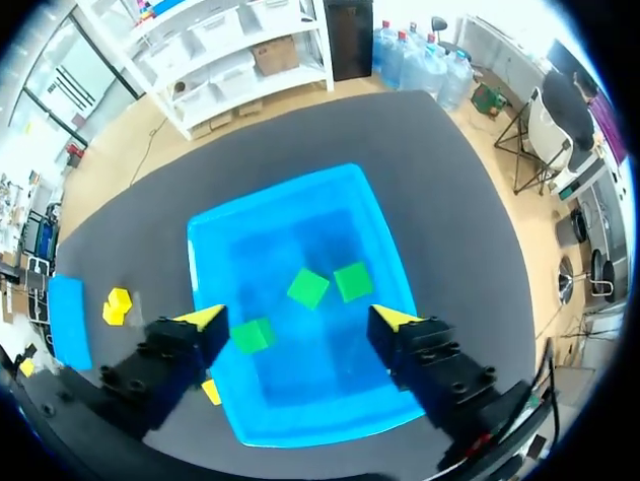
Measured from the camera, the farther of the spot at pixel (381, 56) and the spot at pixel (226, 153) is the spot at pixel (381, 56).
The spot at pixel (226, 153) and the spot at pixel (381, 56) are 1487 mm apart.
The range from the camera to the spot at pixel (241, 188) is 266 mm.
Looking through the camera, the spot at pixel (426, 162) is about 249 mm away.
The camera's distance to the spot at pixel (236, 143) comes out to 289 mm.
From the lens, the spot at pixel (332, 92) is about 1248 mm away.
